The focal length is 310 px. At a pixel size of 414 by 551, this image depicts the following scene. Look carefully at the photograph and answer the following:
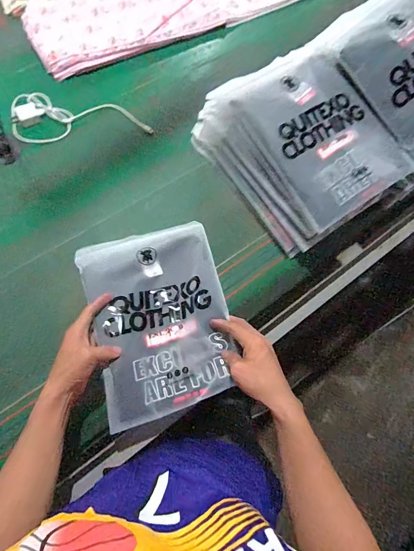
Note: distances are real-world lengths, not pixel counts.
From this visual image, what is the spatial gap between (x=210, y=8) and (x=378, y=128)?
0.603 meters

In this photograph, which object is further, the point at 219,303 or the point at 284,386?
the point at 219,303

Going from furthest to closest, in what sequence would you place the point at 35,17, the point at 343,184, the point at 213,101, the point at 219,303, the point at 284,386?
the point at 35,17, the point at 213,101, the point at 343,184, the point at 219,303, the point at 284,386

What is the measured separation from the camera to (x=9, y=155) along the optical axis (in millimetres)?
660

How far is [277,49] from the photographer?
89.5 centimetres

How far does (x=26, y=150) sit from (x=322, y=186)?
2.051ft

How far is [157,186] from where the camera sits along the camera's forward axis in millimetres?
670

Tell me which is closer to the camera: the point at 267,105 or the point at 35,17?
the point at 267,105

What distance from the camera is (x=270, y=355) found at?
45.9cm

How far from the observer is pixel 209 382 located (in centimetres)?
49.4

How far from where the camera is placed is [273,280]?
660 millimetres

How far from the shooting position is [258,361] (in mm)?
450

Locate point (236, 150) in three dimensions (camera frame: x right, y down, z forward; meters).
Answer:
(0.057, -0.251, 0.637)

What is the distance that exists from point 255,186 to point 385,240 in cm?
32.7

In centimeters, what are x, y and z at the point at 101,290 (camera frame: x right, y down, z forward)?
(-18.0, 2.5, 51.7)

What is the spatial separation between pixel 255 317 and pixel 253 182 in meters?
0.275

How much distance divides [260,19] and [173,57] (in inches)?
11.74

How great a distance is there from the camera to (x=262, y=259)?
0.655 metres

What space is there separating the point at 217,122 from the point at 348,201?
30.1 centimetres

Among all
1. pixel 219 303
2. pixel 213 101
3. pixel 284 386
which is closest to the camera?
pixel 284 386

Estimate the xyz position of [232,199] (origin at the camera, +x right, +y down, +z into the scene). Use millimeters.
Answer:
(54, -170, 701)

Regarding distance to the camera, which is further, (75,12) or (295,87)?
(75,12)

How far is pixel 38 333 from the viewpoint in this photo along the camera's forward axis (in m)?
0.581
